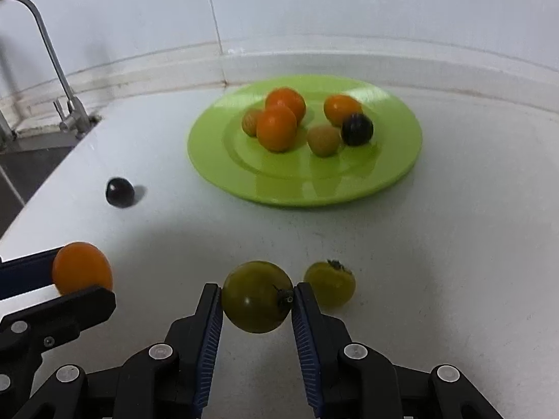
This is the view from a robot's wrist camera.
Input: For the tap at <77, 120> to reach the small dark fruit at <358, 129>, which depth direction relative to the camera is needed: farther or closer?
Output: closer
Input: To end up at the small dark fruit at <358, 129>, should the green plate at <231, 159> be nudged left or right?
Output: right
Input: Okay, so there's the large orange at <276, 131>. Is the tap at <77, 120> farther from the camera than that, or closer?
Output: farther
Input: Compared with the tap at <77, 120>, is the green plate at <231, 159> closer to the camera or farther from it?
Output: closer
